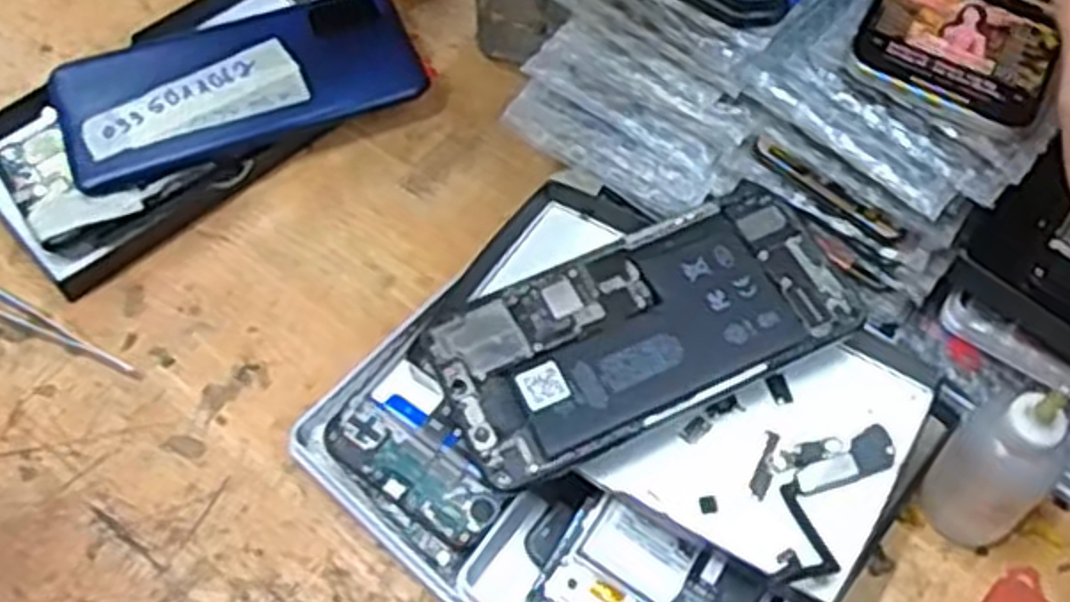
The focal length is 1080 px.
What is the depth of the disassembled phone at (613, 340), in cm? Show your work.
Edges: (453, 419), (815, 244)
Real size across the view ≈ 15.3 cm
Size in the image = sqrt((815 - 453)^2 + (419 - 244)^2) = 402 px
Distance = focal length * real size / size in the image = 1080 * 15.3 / 402 = 41.1 cm
